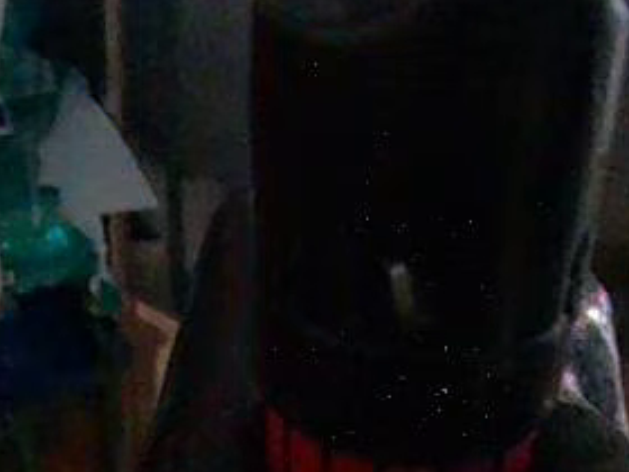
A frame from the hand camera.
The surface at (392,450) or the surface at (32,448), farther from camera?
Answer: surface at (32,448)
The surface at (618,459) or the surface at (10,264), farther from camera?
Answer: surface at (10,264)
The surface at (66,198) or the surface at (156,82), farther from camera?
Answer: surface at (156,82)
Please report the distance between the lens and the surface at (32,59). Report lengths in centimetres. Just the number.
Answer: 77.1
